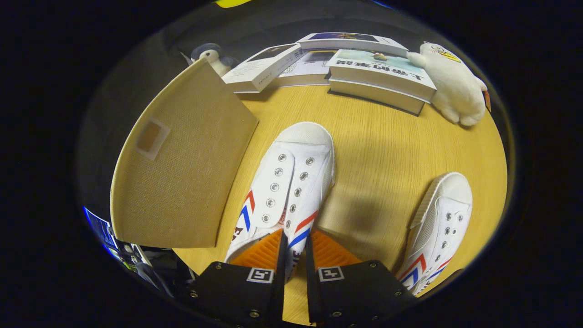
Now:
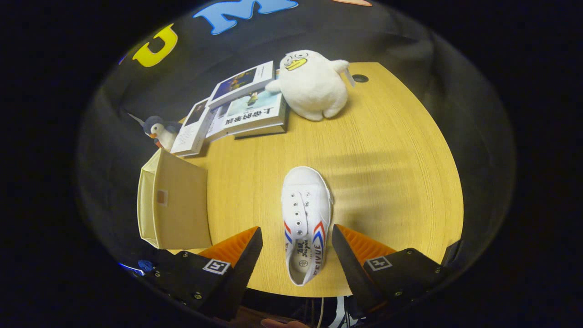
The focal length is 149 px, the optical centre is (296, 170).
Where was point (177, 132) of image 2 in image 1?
[233, 66]
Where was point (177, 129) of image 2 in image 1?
[235, 63]
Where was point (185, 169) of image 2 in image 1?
[226, 104]
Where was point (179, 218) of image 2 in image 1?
[173, 190]
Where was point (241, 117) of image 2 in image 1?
[370, 65]
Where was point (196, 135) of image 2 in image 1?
[265, 68]
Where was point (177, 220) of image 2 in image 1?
[167, 194]
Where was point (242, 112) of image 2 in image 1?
[368, 61]
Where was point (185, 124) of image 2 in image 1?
[249, 60]
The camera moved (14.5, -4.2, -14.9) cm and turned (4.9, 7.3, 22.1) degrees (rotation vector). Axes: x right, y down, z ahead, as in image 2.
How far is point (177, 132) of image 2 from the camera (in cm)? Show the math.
Match in image 1: (233, 66)
Lens distortion: too large to triangulate
Depth by eye ≈ 43.8 cm
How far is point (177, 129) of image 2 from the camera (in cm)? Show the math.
Match in image 1: (235, 63)
Lens distortion: too large to triangulate
Depth by eye ≈ 44.3 cm
